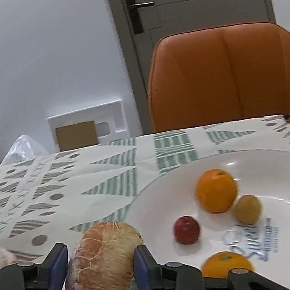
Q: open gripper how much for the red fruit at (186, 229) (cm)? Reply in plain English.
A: A gripper closing on the red fruit at (186, 229) needs an opening of about 2.4 centimetres.
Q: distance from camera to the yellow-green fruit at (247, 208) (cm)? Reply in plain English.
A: From the viewpoint of this photo, the yellow-green fruit at (247, 208) is 24.4 centimetres away.
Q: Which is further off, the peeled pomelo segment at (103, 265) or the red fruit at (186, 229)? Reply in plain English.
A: From the camera's viewpoint, the farther of the peeled pomelo segment at (103, 265) and the red fruit at (186, 229) is the red fruit.
